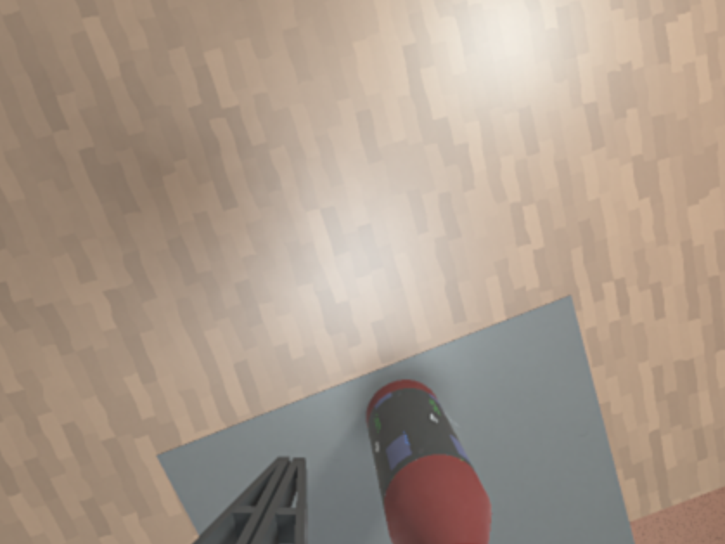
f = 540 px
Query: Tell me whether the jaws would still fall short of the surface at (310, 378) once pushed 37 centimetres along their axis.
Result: No.
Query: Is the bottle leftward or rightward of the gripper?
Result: Right.
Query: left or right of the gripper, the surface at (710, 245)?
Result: Right.
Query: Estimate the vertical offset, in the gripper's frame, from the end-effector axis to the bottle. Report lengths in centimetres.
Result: Down: 9.6 centimetres.
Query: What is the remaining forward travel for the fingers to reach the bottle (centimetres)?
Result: About 9.1 centimetres.
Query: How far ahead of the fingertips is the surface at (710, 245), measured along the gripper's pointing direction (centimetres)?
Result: About 28.9 centimetres.
